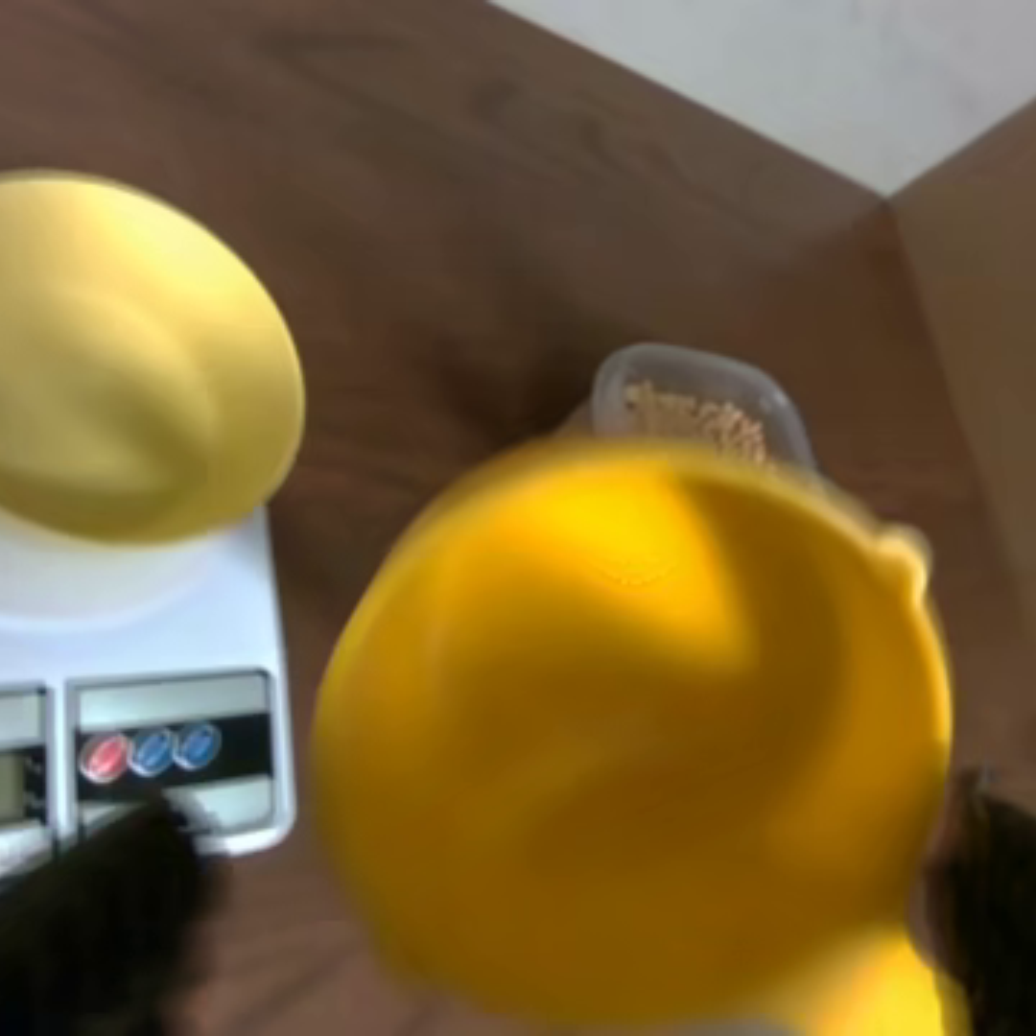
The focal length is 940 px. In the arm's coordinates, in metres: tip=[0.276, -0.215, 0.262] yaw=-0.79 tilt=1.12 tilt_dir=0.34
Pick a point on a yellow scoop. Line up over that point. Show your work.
Yellow scoop: at (637, 723)
Going straight down, the gripper lands at: (451, 870)
Offset right in the image ≈ 0.020 m
Offset up in the image ≈ 0.019 m
Image right, in the arm's axes = (cos(yaw), sin(yaw)) = (cos(-0.79), sin(-0.79)) = (0.704, -0.710)
Image up, in the arm's axes = (-sin(yaw), cos(yaw)) = (0.710, 0.704)
Move = offset right · image right + offset up · image up = 0.020 · (0.704, -0.710) + 0.019 · (0.710, 0.704) = (0.028, -0.001) m
New position = tip + move = (0.276, -0.215) + (0.028, -0.001) = (0.304, -0.216) m
Length of the move = √(0.028² + (-0.001)²) = 0.028 m
Lined up before the move (within 0.02 m)? 0.028 ≥ 0.02, so no
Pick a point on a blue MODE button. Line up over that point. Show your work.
Blue MODE button: at (202, 738)
Going straight down, the gripper lands at: (451, 870)
Offset right in the image ≈ 0.049 m, after correcting for the viewing angle (in raw pixels, the point is left of the landing spot)
Offset up in the image ≈ 0.070 m
Image right, in the arm's axes = (cos(yaw), sin(yaw)) = (cos(-0.79), sin(-0.79)) = (0.704, -0.710)
Image up, in the arm's axes = (-sin(yaw), cos(yaw)) = (0.710, 0.704)
Move = offset right · image right + offset up · image up = 0.049 · (0.704, -0.710) + 0.070 · (0.710, 0.704) = (0.084, 0.014) m
New position = tip + move = (0.276, -0.215) + (0.084, 0.014) = (0.360, -0.201) m
Length of the move = √(0.084² + 0.014²) = 0.085 m
Lined up before the move (within 0.02 m)? 0.085 ≥ 0.02, so no
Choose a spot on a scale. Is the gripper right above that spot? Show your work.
Scale: at (4, 677)
Going straight down, the gripper lands at: (451, 870)
Offset right in the image ≈ -0.016 m
Offset up in the image ≈ 0.075 m
Image right, in the arm's axes = (cos(yaw), sin(yaw)) = (cos(-0.79), sin(-0.79)) = (0.704, -0.710)
Image up, in the arm's axes = (-sin(yaw), cos(yaw)) = (0.710, 0.704)
Move = offset right · image right + offset up · image up = -0.016 · (0.704, -0.710) + 0.075 · (0.710, 0.704) = (0.042, 0.064) m
New position = tip + move = (0.276, -0.215) + (0.042, 0.064) = (0.318, -0.151) m
Length of the move = √(0.042² + 0.064²) = 0.077 m
Lined up (within 0.02 m)? 0.077 ≥ 0.02, so no
